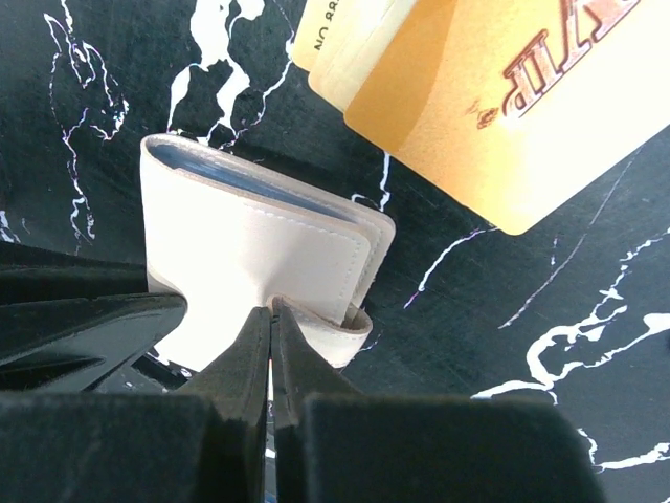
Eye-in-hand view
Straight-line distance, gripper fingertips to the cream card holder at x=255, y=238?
1.0 inches
